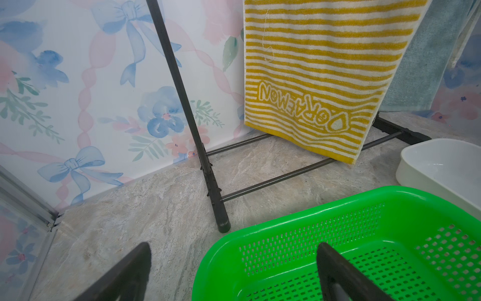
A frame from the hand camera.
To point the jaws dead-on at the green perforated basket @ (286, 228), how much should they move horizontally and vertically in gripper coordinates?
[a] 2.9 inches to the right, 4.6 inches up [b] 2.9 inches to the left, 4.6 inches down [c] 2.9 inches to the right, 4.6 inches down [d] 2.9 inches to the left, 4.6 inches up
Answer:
[c] 2.9 inches to the right, 4.6 inches down
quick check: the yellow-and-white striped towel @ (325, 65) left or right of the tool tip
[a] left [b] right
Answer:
[b] right
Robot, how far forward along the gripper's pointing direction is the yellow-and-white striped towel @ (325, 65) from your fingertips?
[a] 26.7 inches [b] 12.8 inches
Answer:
[b] 12.8 inches
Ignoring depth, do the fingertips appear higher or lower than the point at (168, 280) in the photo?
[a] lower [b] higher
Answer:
[b] higher
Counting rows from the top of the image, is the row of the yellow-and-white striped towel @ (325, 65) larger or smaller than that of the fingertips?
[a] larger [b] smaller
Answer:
[b] smaller
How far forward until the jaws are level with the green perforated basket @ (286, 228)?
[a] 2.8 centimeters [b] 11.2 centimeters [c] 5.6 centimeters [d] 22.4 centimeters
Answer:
[b] 11.2 centimeters
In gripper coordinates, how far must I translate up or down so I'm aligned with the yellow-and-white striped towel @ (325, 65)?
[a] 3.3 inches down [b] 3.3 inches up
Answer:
[b] 3.3 inches up
